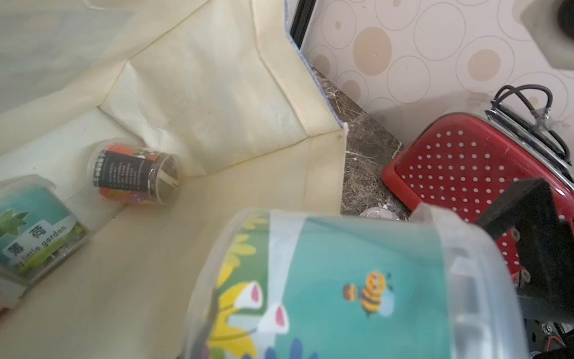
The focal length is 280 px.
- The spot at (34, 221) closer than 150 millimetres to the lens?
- Nope.
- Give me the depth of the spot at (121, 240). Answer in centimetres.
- 32.8 centimetres from the camera.
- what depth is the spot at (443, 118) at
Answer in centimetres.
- The depth is 39.7 centimetres.
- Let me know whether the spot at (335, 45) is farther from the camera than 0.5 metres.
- Yep.
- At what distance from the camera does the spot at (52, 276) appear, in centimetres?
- Approximately 29.4 centimetres.
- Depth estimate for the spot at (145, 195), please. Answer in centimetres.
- About 31.4 centimetres.
